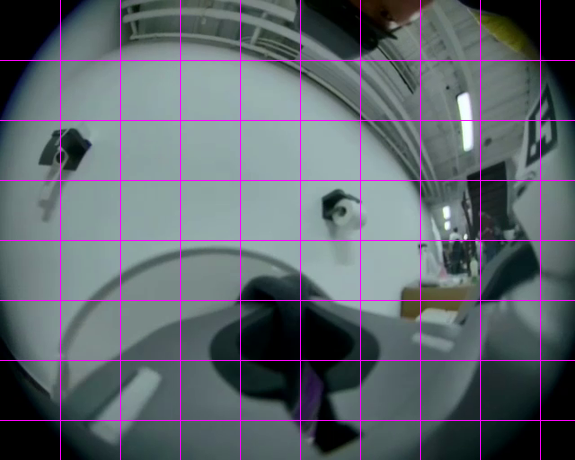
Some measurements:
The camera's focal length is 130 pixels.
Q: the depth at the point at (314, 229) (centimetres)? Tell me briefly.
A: Approximately 49 cm.
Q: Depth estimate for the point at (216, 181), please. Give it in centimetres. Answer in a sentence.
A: I'd estimate 36 cm.
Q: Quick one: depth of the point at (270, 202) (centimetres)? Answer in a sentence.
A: I'd say 43 cm.
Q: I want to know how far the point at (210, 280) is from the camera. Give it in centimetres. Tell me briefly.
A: Roughly 8 cm.
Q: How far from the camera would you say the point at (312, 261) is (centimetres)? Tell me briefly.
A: Roughly 46 cm.
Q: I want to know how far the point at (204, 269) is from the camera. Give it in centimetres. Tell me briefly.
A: Depth: 8 cm.
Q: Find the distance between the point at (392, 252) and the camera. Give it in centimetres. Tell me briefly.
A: Depth: 82 cm.
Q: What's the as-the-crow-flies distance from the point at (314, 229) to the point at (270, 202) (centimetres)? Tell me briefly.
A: Straight line: 19 cm.
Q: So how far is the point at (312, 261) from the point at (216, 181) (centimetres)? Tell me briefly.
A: Close to 40 cm.
